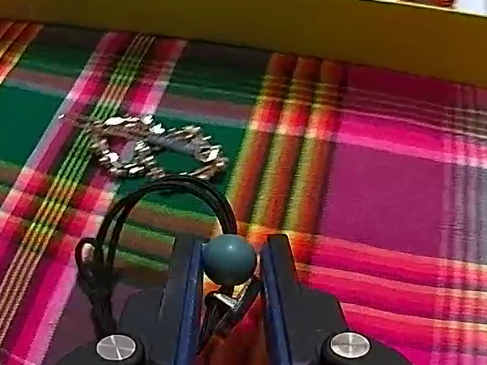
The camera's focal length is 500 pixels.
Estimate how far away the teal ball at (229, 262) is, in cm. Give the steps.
Actual size ≈ 1.2 cm
Opposite edges: (227, 235), (232, 286)
Apparent size = √((232 − 227)² + (286 − 235)²) = 51 px
Distance = focal length × actual size / apparent size = 500 × 1.2 / 51 = 11.8 cm
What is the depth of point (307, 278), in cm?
13.5
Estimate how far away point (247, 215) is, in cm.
15.1
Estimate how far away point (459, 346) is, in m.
0.116
